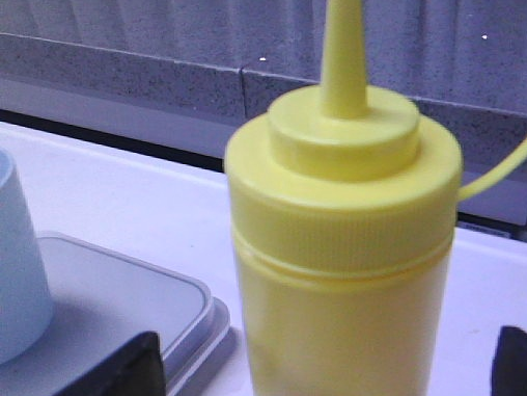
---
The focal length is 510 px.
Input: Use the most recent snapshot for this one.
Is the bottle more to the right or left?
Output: right
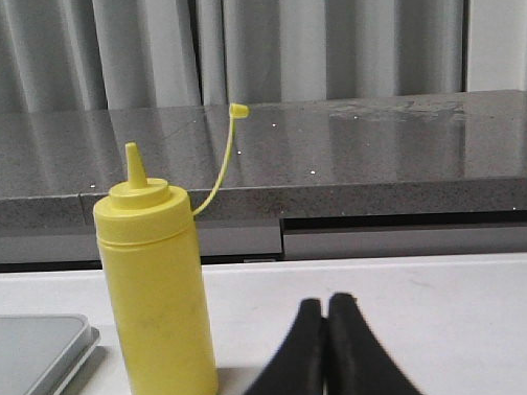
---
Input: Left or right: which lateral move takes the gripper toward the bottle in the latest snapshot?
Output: left
